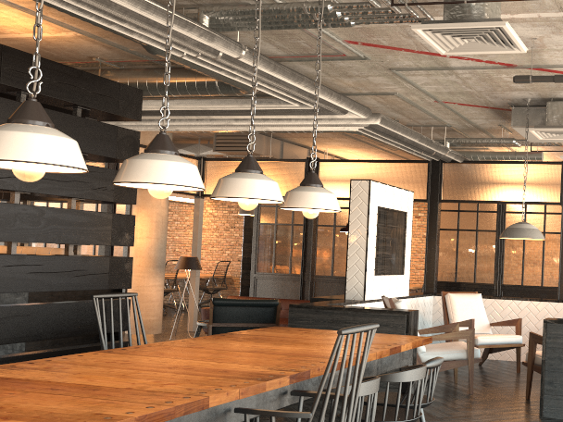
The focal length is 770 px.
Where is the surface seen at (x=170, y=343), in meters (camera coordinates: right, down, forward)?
(-0.56, 0.71, 4.41)

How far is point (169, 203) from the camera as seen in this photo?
19.2 m

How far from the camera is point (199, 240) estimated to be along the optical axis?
510 inches

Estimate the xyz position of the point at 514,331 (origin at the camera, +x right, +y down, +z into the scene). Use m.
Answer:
(2.96, 1.57, 9.60)

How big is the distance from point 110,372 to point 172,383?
39cm

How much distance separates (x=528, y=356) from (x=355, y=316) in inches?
66.3

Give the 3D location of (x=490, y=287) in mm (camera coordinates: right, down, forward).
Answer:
(3168, 1179, 11563)

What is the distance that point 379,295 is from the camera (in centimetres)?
856

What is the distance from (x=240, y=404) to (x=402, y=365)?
1742 mm

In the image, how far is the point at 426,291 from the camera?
1101 cm

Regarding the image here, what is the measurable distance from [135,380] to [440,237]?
9363mm

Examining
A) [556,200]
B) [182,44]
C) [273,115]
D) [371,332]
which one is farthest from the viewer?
[556,200]

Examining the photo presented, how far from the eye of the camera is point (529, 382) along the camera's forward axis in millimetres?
6907

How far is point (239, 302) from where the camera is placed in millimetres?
8577

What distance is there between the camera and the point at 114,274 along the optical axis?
7.51 meters

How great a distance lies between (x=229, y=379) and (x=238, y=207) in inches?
596

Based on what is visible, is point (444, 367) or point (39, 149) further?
point (444, 367)

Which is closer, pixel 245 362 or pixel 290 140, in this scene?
pixel 245 362

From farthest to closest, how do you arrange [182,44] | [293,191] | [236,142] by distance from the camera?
1. [236,142]
2. [182,44]
3. [293,191]

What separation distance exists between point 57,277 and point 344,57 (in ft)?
9.89

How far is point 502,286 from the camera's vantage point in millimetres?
11469

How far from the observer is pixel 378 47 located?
6730 millimetres

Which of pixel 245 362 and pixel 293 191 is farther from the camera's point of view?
pixel 293 191
